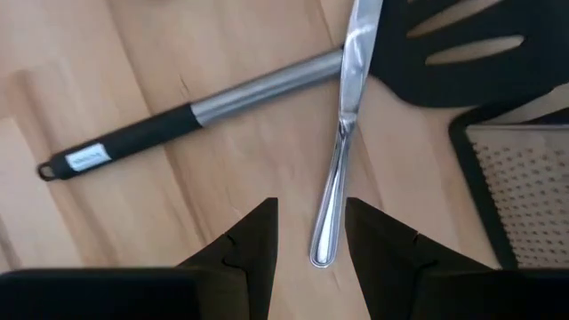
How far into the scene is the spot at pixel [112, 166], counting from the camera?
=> Around 21.0 cm
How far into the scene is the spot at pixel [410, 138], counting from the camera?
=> Around 20.9 cm
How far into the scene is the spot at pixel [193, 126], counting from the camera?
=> Around 19.1 cm
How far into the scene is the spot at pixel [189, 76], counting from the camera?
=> Around 20.3 cm
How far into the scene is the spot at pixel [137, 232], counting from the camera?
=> Around 21.7 cm
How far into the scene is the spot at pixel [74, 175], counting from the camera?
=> Around 19.8 cm
